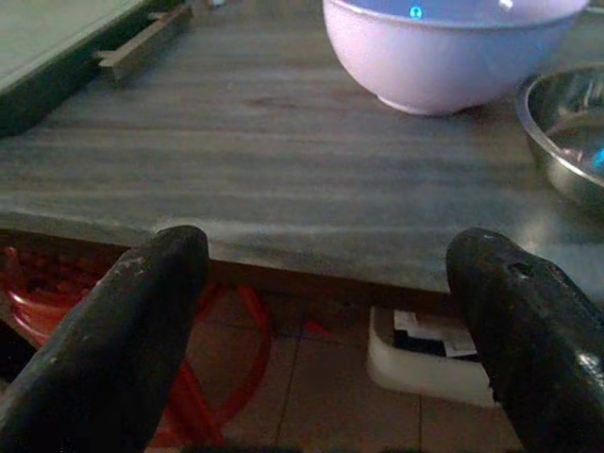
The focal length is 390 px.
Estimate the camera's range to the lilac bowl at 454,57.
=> ~171 mm
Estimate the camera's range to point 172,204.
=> ~176 mm
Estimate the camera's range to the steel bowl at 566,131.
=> ~196 mm
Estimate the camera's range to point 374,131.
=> ~212 mm
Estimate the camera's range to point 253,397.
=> ~804 mm
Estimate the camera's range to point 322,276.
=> ~155 mm
